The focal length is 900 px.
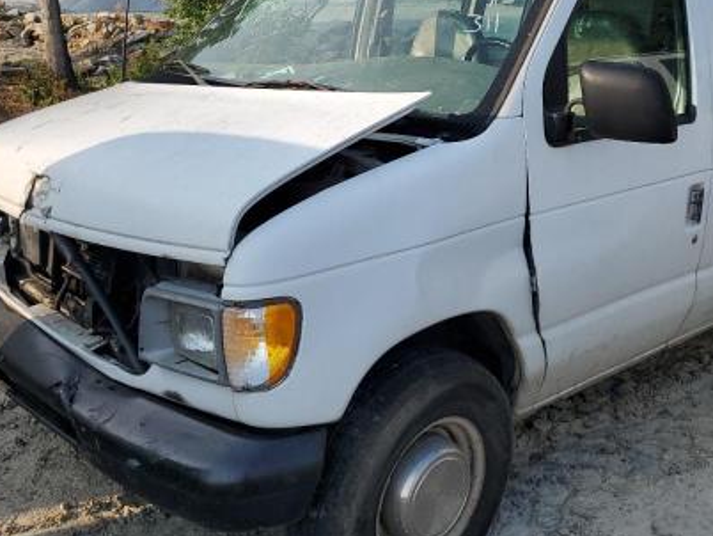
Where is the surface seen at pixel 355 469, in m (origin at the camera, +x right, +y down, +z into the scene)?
(0.00, 0.56, 2.55)

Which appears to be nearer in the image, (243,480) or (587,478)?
(243,480)

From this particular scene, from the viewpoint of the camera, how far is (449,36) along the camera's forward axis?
313 cm

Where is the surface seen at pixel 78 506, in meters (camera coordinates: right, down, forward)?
(-1.02, 0.88, 3.52)

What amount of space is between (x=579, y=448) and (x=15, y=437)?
94.1 inches

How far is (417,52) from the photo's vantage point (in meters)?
3.20

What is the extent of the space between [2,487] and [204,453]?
1.60 meters

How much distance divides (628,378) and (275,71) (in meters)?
2.43

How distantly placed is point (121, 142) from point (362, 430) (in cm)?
114

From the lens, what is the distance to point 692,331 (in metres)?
3.85

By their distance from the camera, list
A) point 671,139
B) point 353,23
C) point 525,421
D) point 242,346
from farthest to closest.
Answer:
1. point 525,421
2. point 353,23
3. point 671,139
4. point 242,346

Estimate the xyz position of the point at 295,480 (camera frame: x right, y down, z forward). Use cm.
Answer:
(-16, 55, 242)

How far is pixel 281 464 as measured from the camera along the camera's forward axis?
7.90ft

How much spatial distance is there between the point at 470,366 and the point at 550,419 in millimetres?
1463

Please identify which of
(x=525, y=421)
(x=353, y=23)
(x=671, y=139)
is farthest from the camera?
(x=525, y=421)

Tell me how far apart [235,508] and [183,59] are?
203 cm

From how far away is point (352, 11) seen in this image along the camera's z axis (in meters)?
3.47

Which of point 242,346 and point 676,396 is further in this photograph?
point 676,396

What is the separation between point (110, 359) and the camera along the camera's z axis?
2748mm

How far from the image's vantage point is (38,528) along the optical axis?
3405 mm

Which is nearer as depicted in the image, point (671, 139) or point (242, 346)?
point (242, 346)

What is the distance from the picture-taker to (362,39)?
11.0 feet

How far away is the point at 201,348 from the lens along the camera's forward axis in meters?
2.49
